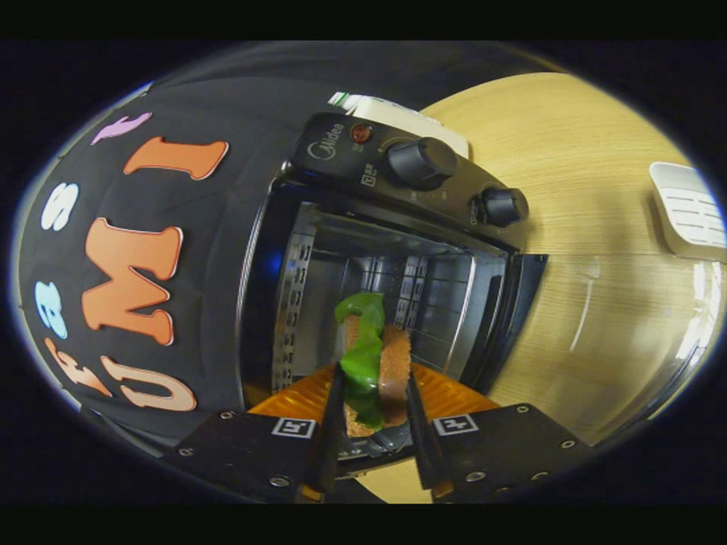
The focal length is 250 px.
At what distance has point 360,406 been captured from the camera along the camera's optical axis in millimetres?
116

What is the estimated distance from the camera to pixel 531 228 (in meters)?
0.172

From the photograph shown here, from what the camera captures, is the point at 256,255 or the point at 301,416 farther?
the point at 256,255

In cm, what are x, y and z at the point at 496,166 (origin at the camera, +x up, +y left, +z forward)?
(13.3, -14.1, 21.5)

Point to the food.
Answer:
[375, 363]

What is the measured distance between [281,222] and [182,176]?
55.5 centimetres

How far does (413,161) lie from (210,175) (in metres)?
0.553

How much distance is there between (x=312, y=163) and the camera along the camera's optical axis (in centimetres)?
9.9

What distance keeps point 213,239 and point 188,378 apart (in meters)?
0.397

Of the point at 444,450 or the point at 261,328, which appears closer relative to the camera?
the point at 444,450

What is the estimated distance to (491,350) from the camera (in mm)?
169

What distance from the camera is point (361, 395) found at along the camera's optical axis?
0.387ft

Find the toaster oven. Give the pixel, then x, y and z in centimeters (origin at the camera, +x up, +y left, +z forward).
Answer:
(364, 219), at (3.2, -0.1, 12.8)

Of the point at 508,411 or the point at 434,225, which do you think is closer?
the point at 508,411

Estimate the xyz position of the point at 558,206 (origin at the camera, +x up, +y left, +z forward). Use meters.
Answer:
(0.065, -0.160, 0.150)

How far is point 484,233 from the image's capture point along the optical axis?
147mm

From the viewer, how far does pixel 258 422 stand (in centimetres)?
6.6

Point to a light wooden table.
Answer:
(583, 228)

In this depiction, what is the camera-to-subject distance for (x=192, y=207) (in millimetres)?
445

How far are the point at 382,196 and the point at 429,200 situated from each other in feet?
0.094

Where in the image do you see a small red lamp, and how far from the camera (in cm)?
(360,134), 10.8 cm
